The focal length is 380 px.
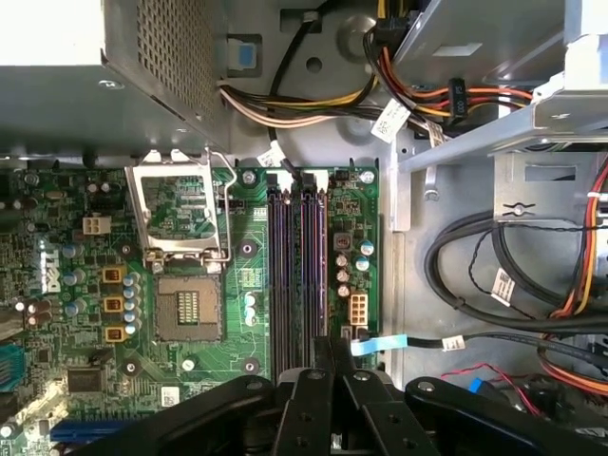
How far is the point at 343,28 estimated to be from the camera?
0.232 metres

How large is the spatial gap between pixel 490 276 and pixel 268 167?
161 mm

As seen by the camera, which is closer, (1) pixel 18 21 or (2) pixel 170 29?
(1) pixel 18 21

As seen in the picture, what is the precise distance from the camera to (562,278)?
0.246 m

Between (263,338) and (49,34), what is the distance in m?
0.190

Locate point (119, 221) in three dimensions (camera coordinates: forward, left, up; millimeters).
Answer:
(228, 113, 7)

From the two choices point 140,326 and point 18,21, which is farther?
point 140,326

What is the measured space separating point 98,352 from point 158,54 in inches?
7.59

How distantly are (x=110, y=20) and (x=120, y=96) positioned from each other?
2.5 centimetres

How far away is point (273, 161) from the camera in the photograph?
233 millimetres

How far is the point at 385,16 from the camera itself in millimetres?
191

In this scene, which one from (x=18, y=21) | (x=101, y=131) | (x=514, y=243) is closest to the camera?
(x=18, y=21)

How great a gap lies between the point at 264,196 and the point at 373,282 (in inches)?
3.38

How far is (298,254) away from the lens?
0.744 feet

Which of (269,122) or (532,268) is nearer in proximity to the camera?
(269,122)

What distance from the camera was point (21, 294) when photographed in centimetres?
23.0

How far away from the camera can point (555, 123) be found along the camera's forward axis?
0.107 m

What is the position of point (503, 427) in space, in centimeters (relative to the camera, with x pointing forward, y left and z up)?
(8.6, -4.6, -4.5)

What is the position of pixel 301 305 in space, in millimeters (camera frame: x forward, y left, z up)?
(228, 2, -44)

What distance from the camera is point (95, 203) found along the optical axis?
0.740 ft

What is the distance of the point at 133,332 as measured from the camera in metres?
0.233

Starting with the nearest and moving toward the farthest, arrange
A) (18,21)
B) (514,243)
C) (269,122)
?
1. (18,21)
2. (269,122)
3. (514,243)

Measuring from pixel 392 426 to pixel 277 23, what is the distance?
231 millimetres
